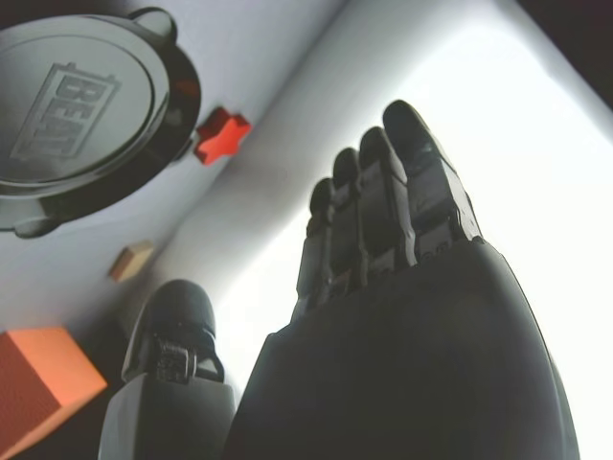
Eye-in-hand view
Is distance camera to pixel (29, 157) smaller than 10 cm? no
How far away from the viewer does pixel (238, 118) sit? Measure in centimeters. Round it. around 32 cm
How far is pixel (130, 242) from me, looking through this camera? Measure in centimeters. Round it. around 38 cm
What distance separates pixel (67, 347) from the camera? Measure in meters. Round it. around 0.40 m
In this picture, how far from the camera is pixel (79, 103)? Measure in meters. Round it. around 0.18 m
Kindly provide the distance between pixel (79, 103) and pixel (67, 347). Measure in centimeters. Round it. around 36 cm
